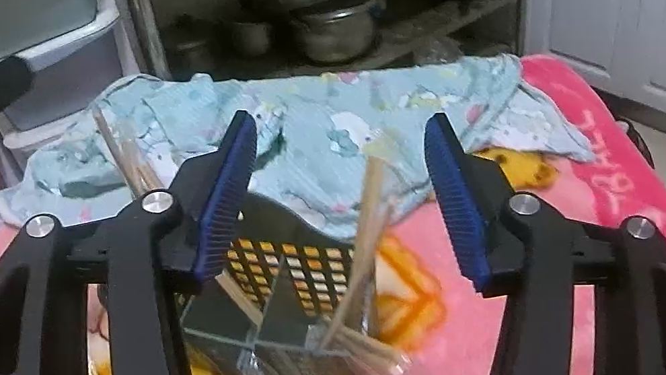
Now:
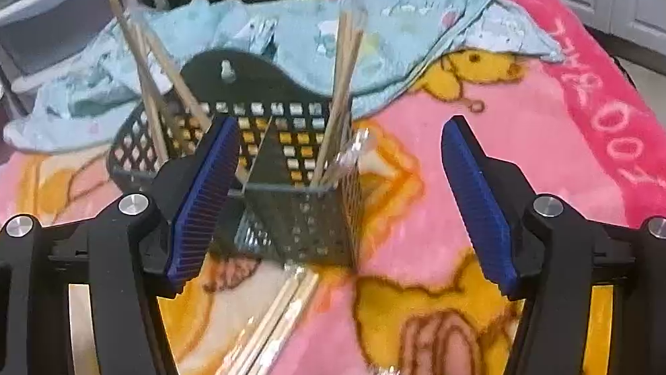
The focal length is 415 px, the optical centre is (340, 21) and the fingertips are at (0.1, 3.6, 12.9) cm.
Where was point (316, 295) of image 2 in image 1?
out of view
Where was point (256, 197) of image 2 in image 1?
[265, 349]
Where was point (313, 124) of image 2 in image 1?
[330, 265]
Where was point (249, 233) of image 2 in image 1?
[254, 365]
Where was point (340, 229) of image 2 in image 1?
[352, 374]
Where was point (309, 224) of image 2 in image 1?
[322, 370]
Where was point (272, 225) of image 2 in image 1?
[280, 366]
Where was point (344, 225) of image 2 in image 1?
[356, 369]
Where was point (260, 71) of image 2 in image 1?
[269, 209]
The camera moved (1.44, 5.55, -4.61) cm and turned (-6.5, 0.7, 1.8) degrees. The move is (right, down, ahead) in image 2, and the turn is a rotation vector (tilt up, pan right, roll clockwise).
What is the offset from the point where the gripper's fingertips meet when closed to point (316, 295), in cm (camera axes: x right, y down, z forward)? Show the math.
In image 1: out of view, so can't triangulate
Depth by eye ≈ 26.0 cm
Right of the camera ≈ -1.7 cm
Down from the camera ≈ 20.5 cm
From the fingertips = (right, down, depth) - fingertips = (-1.7, 20.5, 26.0) - (0.1, 3.6, 12.9) = (-1.8, 16.9, 13.1) cm
If I closed now, would that point be between the fingertips? no
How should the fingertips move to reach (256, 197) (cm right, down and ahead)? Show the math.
In image 1: (265, 349)
Lens distortion: too large to triangulate
Depth by eye ≈ 24.2 cm
Right of the camera ≈ -5.3 cm
Down from the camera ≈ 11.2 cm
From the fingertips = (right, down, depth) - fingertips = (-5.3, 11.2, 24.2) - (0.1, 3.6, 12.9) = (-5.4, 7.6, 11.3) cm
If I closed now, would that point be between the fingertips? no
